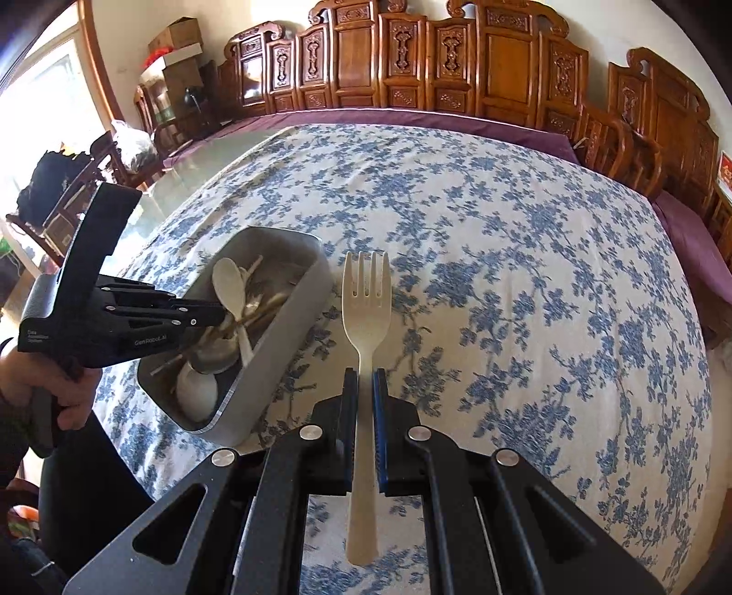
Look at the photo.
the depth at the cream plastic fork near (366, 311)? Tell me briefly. The distance between the lens and the cream plastic fork near (366, 311) is 5.7 inches.
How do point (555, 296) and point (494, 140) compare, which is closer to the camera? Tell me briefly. Weighing point (555, 296) against point (494, 140) for camera distance, the nearer is point (555, 296).
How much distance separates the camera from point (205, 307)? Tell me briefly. From the lens, point (205, 307) is about 8.3 inches away.
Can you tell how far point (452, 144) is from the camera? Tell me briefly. Along the camera's viewing axis, point (452, 144) is 18.9 inches out.
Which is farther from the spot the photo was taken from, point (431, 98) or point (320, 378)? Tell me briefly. Between point (431, 98) and point (320, 378), the object deeper in the scene is point (431, 98).
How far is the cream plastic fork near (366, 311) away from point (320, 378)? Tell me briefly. A string stretched from the cream plastic fork near (366, 311) to point (320, 378) would measure 4.4 inches.
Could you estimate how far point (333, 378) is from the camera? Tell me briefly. Seen from the camera, point (333, 378) lies at a depth of 9.2 inches.
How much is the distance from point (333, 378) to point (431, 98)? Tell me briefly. The direct distance between point (333, 378) and point (431, 98) works out to 49.3 inches.
